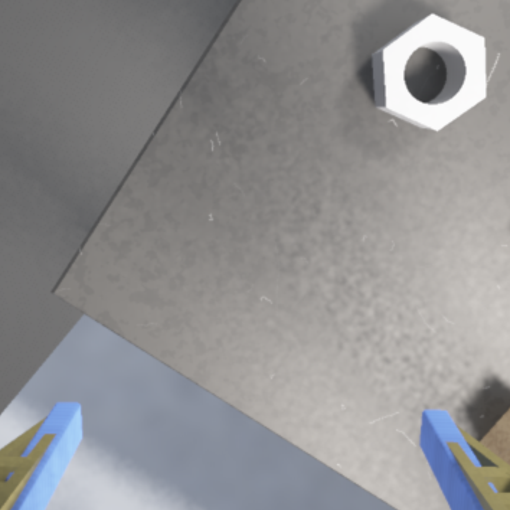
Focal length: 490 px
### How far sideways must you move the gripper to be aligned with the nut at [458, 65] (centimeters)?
8.3 cm right

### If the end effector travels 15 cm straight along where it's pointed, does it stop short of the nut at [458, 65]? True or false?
False

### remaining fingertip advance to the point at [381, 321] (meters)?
Roughly 0.111 m

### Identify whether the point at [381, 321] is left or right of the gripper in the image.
Right

